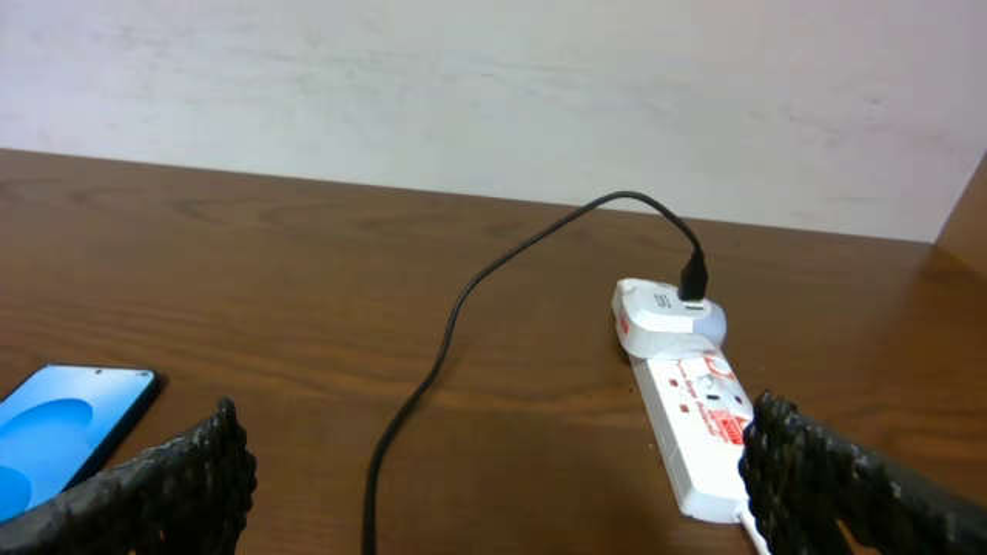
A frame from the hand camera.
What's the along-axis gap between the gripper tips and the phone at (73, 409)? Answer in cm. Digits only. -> 15.1
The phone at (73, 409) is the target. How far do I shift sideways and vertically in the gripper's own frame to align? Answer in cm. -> 23.7 left and 11.5 down
